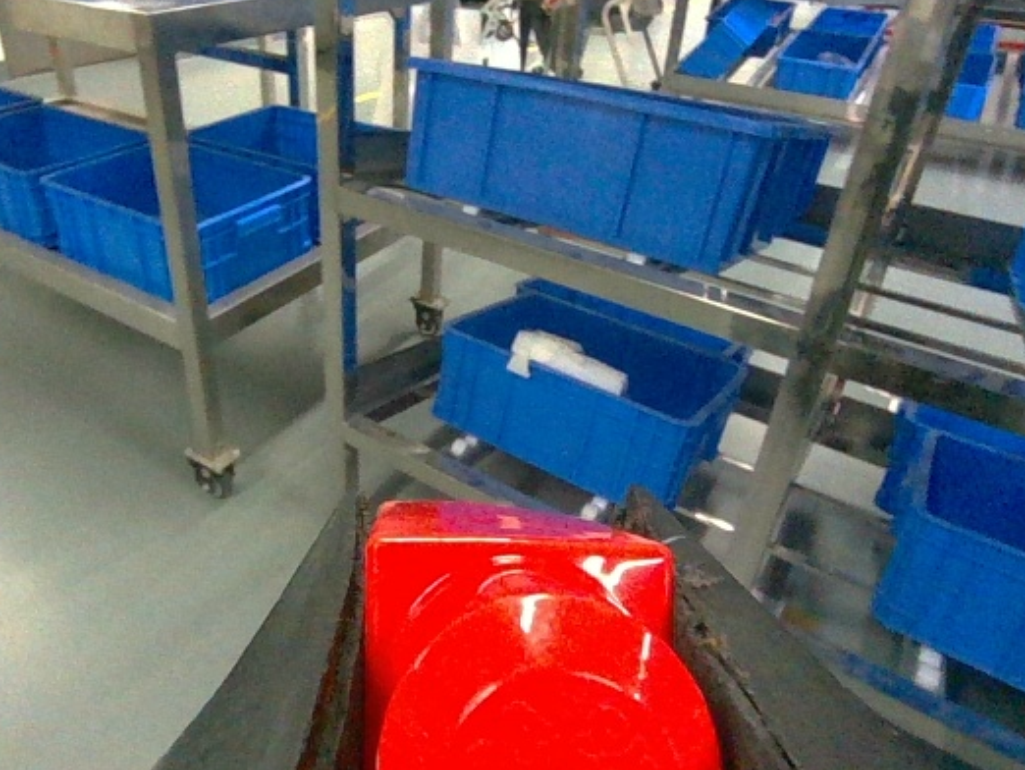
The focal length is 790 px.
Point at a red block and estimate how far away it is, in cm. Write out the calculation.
Pixel: (527, 653)
Edge pixels: (362, 645), (674, 645)
Size in pixels = 674 - 362 = 312 px
True size ≈ 2.8 cm
Depth = focal length × true size / size in pixels = 790 × 2.8 / 312 = 7.1 cm
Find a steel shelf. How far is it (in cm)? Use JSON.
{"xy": [882, 201], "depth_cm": 72.0}
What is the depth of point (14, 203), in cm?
159.2
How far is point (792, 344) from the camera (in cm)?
81.4
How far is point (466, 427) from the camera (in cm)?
130.0
